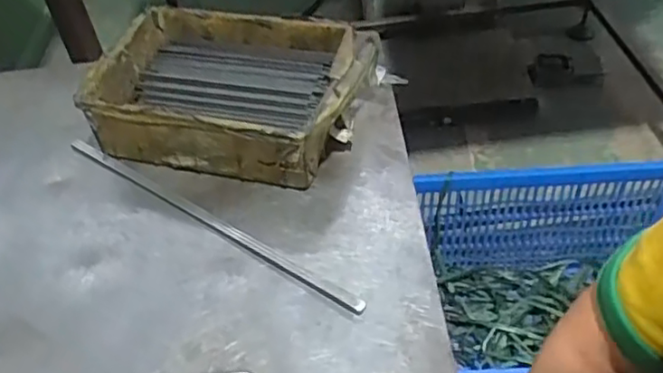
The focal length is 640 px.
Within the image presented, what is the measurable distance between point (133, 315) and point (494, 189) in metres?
0.855

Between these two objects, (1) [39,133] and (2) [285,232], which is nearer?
(2) [285,232]

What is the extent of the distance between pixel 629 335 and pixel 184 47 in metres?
0.564

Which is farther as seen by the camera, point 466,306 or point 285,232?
point 466,306

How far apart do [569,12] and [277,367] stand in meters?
1.939

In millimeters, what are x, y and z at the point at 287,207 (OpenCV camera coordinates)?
(-41, 20, 589)

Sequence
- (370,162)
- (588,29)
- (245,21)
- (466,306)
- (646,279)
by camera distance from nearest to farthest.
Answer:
(646,279) → (370,162) → (245,21) → (466,306) → (588,29)

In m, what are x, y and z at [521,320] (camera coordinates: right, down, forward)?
(0.373, 0.264, 1.265)

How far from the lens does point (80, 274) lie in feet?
1.791

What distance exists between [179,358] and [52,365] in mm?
97

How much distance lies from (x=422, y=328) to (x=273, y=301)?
0.122m

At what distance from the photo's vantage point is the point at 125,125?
600mm

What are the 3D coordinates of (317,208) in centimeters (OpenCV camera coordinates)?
(-1.3, 2.0, 58.8)

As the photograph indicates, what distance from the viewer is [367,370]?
482 mm

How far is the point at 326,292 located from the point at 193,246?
0.435 feet

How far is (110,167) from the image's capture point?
2.078 ft

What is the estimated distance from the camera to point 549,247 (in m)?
1.346

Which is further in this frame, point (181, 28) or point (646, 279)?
point (181, 28)

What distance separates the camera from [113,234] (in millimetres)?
576

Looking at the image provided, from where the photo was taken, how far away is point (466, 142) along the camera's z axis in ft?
5.456

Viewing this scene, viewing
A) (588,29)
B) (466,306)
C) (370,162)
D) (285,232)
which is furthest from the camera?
(588,29)

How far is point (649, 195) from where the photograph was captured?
1274 mm

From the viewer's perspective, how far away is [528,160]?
167.0 cm
